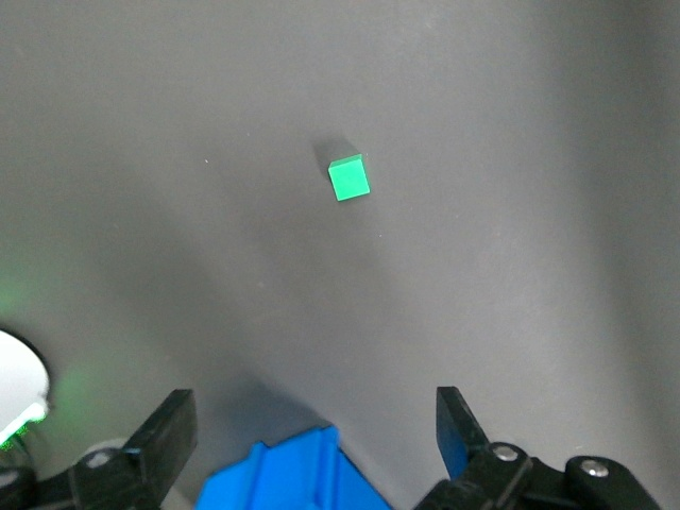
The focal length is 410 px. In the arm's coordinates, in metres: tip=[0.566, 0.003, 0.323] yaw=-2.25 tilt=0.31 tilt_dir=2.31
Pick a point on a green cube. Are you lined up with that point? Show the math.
Green cube: at (349, 176)
Going straight down, the gripper lands at: (347, 201)
Error right in the picture: about 0.003 m
Error up in the picture: about 0.035 m
Picture right, in the arm's axes = (cos(yaw), sin(yaw)) = (cos(-2.25), sin(-2.25)) = (-0.628, -0.778)
Picture up, in the arm's axes = (-sin(yaw), cos(yaw)) = (0.778, -0.628)
Move = error right * picture right + error up * picture up = 0.003 * (-0.628, -0.778) + 0.035 * (0.778, -0.628) = (0.025, -0.024) m
New position = tip + move = (0.566, 0.003) + (0.025, -0.024) = (0.591, -0.021) m
Distance to move = sqrt(0.025^2 + (-0.024)^2) = 0.035 m
Lined up (within 0.02 m)? 0.035 >= 0.02, so no
